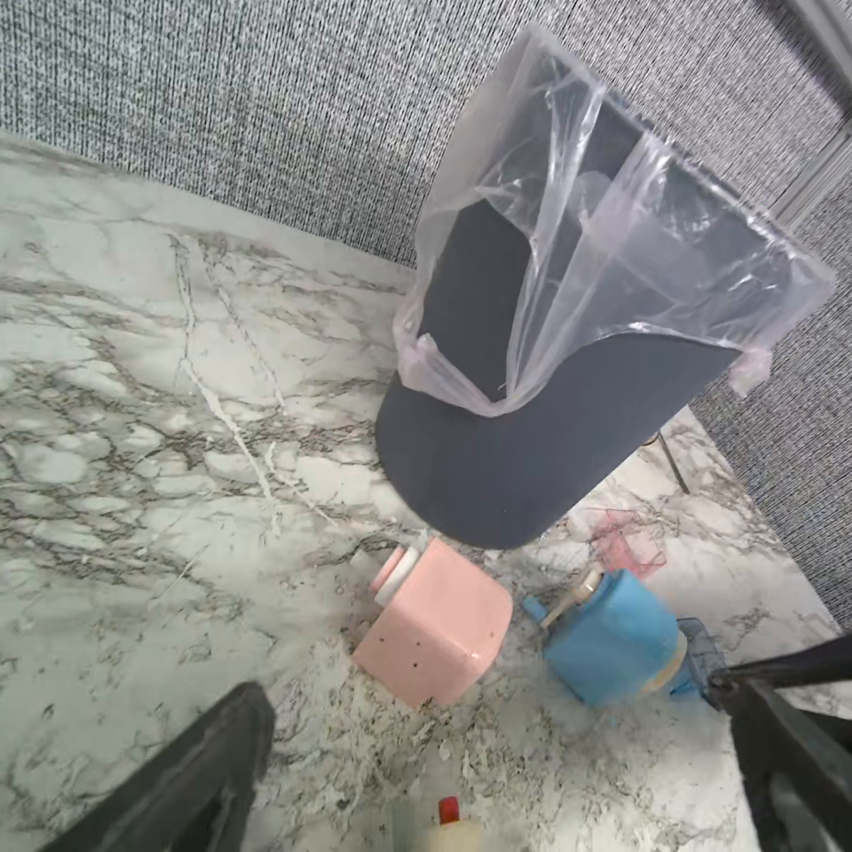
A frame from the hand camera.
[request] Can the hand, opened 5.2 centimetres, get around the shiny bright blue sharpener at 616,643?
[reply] no
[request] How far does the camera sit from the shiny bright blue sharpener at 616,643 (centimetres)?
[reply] roughly 31.4 centimetres
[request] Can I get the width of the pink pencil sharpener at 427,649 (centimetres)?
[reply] roughly 7.3 centimetres
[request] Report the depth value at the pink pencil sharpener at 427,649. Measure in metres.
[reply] roughly 0.245 metres
